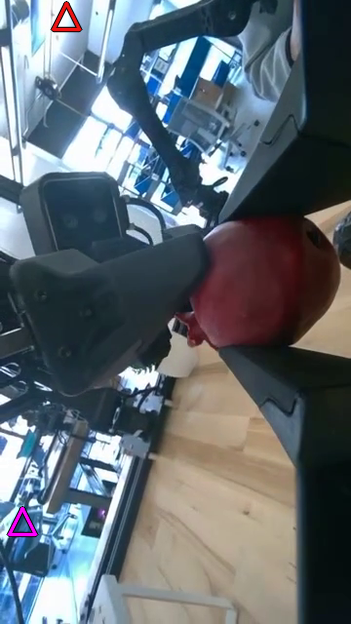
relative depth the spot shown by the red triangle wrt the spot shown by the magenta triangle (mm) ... 576
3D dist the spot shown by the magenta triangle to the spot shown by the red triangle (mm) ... 5947
